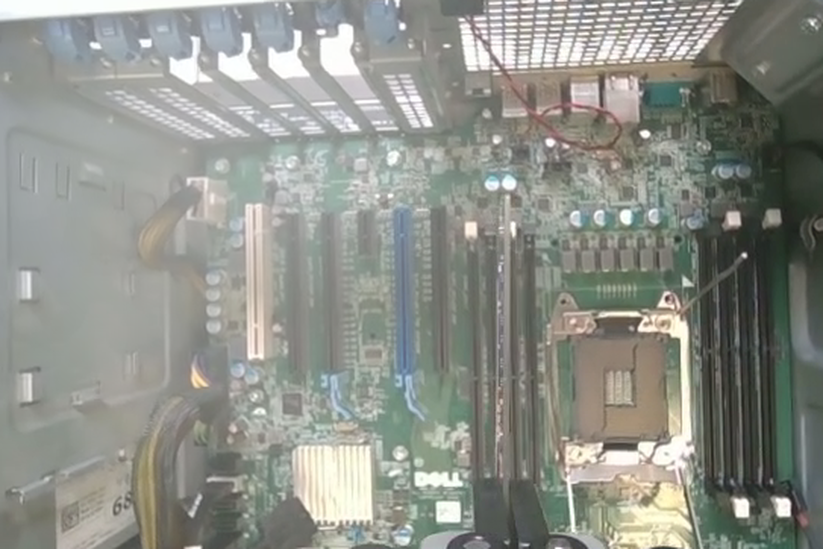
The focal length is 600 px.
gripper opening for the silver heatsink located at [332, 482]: 0.04 m
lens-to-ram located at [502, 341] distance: 0.33 m
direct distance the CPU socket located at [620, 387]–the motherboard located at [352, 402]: 0.15 m
